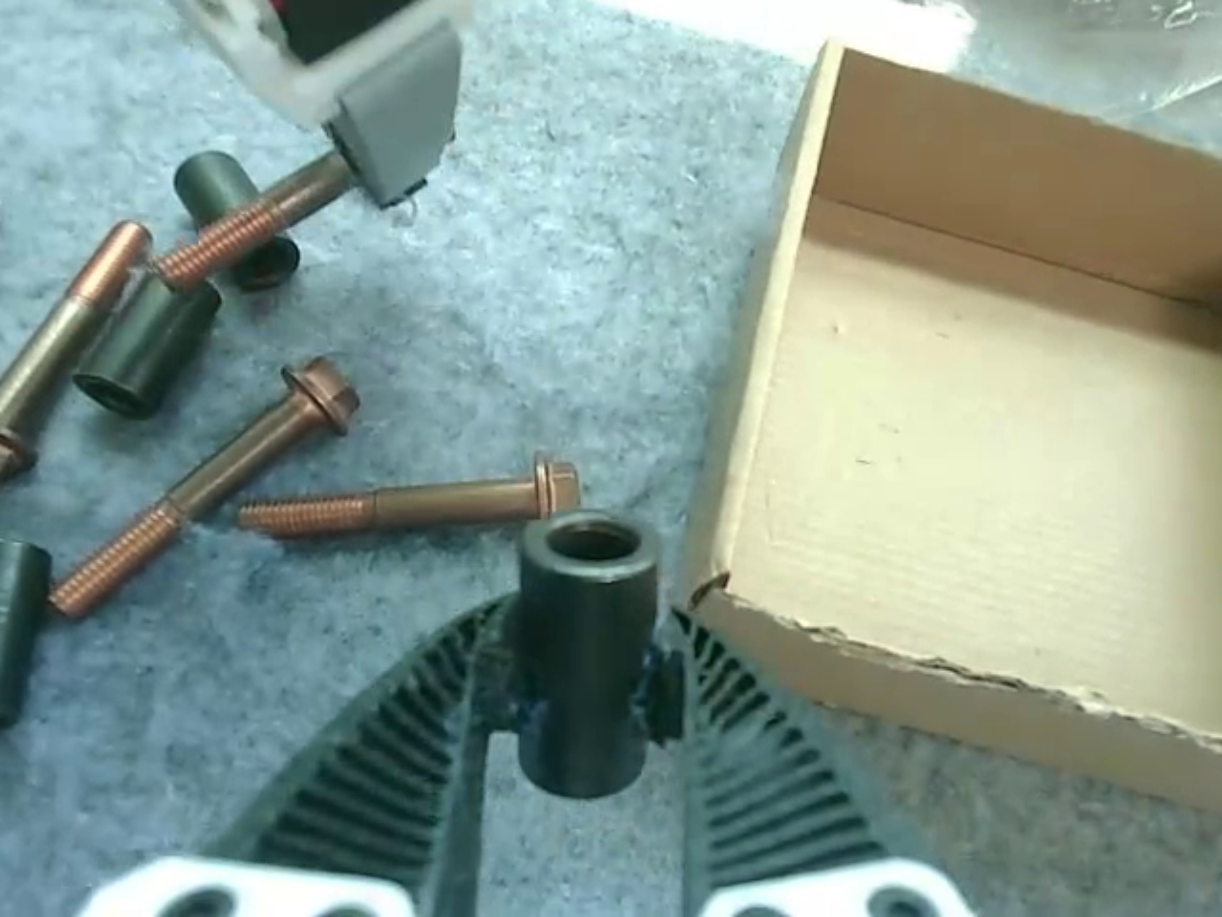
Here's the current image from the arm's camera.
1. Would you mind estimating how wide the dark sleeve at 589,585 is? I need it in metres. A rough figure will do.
0.02
